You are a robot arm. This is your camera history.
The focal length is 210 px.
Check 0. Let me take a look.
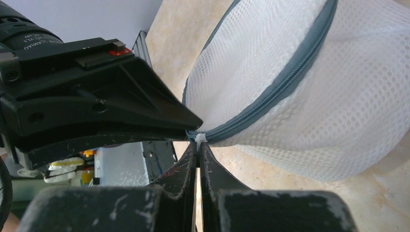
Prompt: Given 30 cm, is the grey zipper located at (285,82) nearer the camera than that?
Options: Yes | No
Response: Yes

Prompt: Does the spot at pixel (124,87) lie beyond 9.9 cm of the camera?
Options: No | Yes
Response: Yes

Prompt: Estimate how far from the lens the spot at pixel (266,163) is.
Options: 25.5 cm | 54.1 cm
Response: 25.5 cm

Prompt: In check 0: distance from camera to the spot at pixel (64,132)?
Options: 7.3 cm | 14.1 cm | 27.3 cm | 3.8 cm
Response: 14.1 cm

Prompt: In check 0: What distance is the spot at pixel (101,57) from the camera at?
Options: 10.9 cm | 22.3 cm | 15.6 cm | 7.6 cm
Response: 15.6 cm

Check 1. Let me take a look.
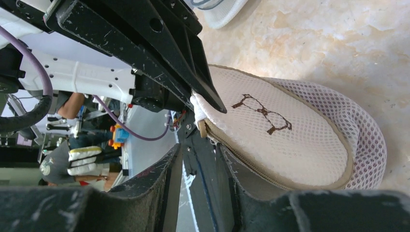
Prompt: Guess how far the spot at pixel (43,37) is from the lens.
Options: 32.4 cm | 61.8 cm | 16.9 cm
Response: 61.8 cm

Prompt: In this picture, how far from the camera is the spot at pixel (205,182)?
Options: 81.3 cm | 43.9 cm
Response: 43.9 cm

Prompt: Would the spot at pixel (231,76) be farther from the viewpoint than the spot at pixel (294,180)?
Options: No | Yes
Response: Yes

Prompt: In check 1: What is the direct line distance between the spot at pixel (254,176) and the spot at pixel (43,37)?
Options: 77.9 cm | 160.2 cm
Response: 77.9 cm

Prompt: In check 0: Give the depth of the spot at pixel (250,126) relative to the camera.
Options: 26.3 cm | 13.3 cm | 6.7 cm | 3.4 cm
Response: 13.3 cm

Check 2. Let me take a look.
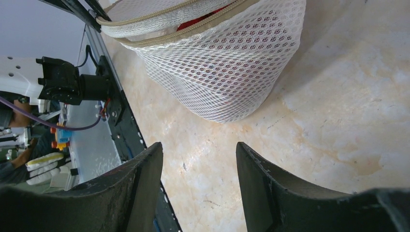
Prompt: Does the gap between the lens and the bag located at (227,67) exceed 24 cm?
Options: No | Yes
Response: No

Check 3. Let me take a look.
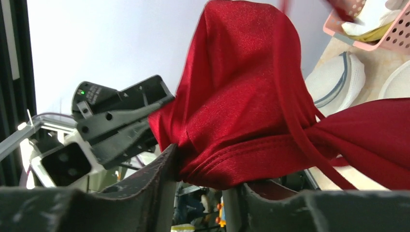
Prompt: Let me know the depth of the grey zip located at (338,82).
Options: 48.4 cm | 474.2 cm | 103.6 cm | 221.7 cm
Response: 48.4 cm

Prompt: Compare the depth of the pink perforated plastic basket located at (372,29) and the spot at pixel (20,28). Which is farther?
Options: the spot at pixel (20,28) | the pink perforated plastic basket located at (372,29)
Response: the spot at pixel (20,28)

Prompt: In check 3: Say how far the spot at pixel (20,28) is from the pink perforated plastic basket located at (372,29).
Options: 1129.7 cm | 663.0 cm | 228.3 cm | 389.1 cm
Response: 228.3 cm

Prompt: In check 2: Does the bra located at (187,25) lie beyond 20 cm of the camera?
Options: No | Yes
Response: No

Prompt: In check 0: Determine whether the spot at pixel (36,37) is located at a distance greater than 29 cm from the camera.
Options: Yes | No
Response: No

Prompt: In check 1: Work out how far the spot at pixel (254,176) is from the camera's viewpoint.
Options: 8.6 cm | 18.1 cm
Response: 8.6 cm

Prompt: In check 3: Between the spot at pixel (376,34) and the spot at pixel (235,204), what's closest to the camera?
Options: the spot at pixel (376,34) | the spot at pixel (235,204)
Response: the spot at pixel (235,204)

